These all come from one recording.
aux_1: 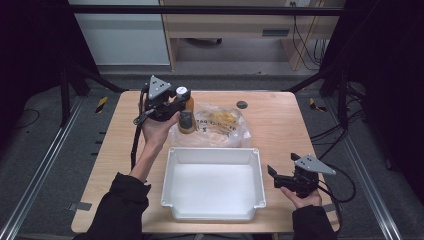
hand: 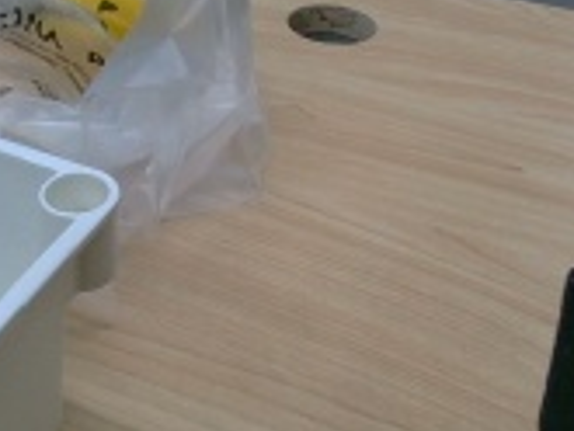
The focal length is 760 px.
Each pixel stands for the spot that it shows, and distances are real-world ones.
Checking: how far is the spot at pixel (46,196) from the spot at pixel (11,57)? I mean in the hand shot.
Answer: About 22.1 cm
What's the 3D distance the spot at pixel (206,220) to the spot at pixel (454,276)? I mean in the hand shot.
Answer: About 9.4 cm
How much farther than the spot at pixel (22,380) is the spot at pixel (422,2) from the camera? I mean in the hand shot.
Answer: About 30.7 cm
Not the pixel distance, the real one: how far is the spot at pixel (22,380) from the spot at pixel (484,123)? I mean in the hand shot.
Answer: About 26.9 cm
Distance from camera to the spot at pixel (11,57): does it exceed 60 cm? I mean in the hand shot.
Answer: No
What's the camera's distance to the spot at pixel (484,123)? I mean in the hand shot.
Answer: About 37.6 cm
